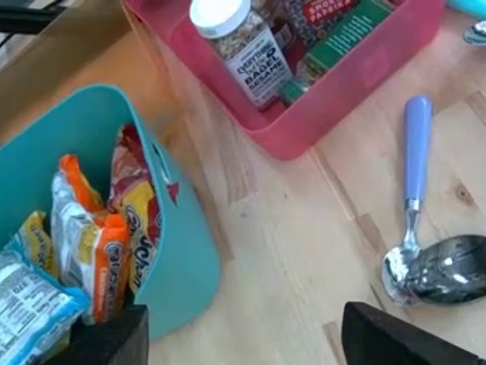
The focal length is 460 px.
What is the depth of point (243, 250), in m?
0.387
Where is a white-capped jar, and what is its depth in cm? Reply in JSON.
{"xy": [231, 26], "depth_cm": 32.5}
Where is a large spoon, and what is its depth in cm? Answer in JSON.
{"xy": [419, 107], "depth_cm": 34.4}
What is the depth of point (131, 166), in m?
0.357
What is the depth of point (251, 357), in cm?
35.5
